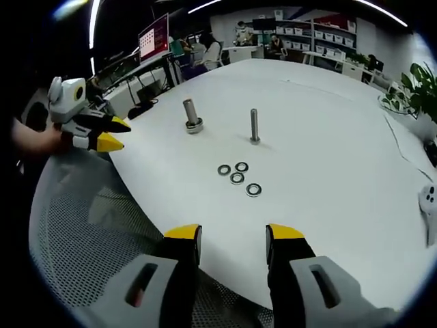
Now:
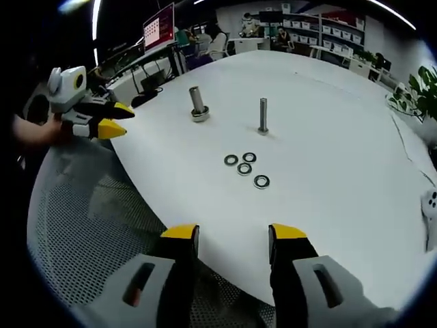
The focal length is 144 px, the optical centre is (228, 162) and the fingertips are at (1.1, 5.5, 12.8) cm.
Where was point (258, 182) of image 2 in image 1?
[251, 191]
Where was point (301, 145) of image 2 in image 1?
[292, 152]
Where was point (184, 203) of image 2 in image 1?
[181, 212]
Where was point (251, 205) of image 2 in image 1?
[245, 212]
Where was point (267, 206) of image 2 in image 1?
[260, 212]
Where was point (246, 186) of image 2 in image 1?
[239, 194]
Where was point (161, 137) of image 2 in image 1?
[157, 149]
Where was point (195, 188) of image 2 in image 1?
[191, 197]
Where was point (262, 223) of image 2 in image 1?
[257, 229]
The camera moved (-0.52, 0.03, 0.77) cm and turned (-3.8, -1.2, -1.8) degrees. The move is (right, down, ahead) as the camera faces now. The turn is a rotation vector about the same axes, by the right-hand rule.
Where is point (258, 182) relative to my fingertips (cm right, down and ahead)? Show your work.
In image 1: (251, 191)
Lens distortion: small
Corrected for the turn = (251, 191) rotated by (3.8, 1.2, 1.8) degrees = (253, 182)
Disparity in x = 253 - 258 = -5 px, too small to triangulate
Depth ≈ 17.1 cm
Right of the camera ≈ 3.7 cm
Down from the camera ≈ 2.5 cm
Offset = (right, down, depth) - fingertips = (3.7, 2.5, 17.1) - (1.1, 5.5, 12.8) = (2.6, -3.0, 4.3) cm
If I closed now, would that point be between the fingertips? no
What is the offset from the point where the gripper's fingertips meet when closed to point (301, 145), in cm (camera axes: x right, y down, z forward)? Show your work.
In image 1: (292, 152)
Lens distortion: small
Corrected for the turn = (292, 152) rotated by (3.8, 1.2, 1.8) degrees = (297, 144)
Disparity in x = 297 - 301 = -4 px, too small to triangulate
Depth ≈ 19.9 cm
Right of the camera ≈ 11.2 cm
Down from the camera ≈ -2.6 cm
Offset = (right, down, depth) - fingertips = (11.2, -2.6, 19.9) - (1.1, 5.5, 12.8) = (10.1, -8.1, 7.1) cm
If I closed now, would that point be between the fingertips? no
